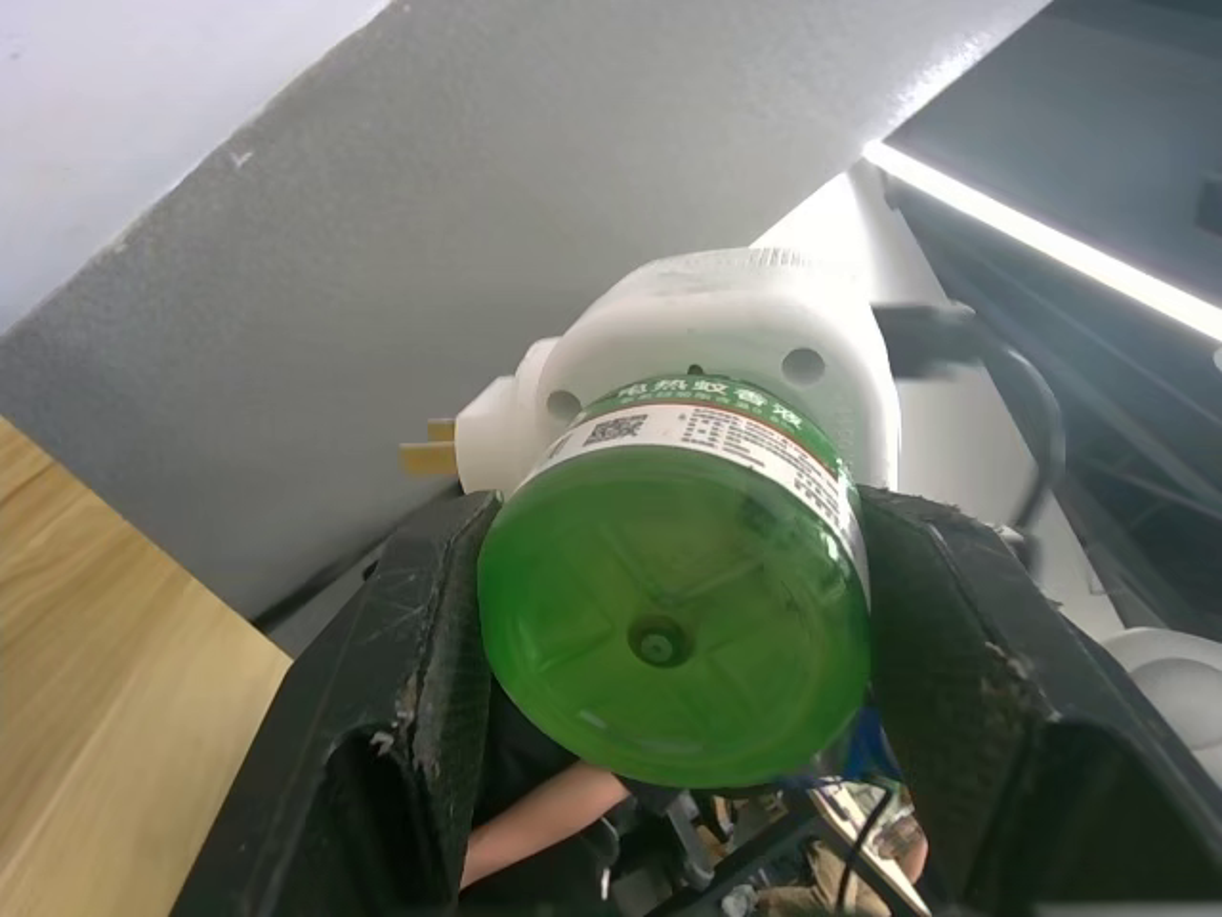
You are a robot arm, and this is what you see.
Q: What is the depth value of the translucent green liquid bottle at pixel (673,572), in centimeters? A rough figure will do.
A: About 8 centimeters
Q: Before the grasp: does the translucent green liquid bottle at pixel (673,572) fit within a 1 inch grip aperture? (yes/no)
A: No
